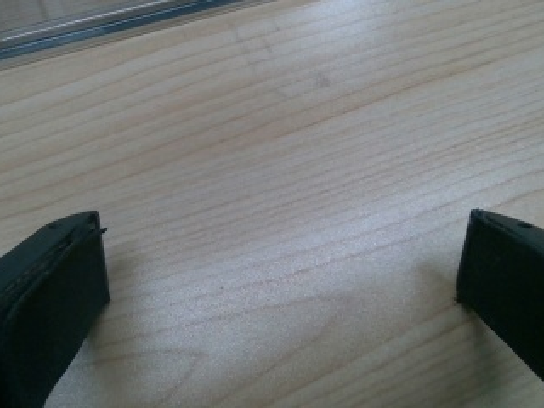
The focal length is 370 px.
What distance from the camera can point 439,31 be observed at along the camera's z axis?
0.481 feet

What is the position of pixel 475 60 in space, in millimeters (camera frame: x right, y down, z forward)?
(74, -53, 141)

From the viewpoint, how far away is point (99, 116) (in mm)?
119

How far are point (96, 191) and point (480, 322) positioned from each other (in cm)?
11.2

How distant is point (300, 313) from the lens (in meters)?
0.096

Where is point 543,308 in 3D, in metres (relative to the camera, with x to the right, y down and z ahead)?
(0.045, 0.017, 0.065)

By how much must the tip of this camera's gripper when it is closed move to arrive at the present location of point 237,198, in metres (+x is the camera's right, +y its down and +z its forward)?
(-0.012, -0.008, -0.004)

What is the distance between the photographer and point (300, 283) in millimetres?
99

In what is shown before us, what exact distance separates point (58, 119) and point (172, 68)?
0.043 meters

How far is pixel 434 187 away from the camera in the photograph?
0.377 ft

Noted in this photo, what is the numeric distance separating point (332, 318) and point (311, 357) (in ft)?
0.036

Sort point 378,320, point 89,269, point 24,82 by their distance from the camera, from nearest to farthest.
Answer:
point 89,269 < point 378,320 < point 24,82

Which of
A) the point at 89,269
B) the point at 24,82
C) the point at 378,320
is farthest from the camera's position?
the point at 24,82

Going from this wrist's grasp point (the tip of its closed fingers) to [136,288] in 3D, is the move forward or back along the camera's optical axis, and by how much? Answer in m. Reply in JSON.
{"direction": "back", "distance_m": 0.018}

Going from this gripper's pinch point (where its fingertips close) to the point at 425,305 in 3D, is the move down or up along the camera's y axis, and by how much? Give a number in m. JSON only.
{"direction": "down", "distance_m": 0.020}

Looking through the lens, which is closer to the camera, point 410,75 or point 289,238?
point 289,238

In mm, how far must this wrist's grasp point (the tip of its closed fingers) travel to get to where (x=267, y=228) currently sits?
8

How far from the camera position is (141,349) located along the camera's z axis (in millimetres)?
89

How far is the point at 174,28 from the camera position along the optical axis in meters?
0.139

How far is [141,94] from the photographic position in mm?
124

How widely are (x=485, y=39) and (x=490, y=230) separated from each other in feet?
0.347

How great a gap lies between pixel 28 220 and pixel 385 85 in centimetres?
12.4

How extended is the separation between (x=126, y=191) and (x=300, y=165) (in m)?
0.053

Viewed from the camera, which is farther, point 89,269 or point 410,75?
point 410,75

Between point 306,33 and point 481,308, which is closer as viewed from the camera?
point 481,308

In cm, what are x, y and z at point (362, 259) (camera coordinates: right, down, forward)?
(2.5, 1.5, 10.3)

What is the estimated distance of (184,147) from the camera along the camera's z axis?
0.116m
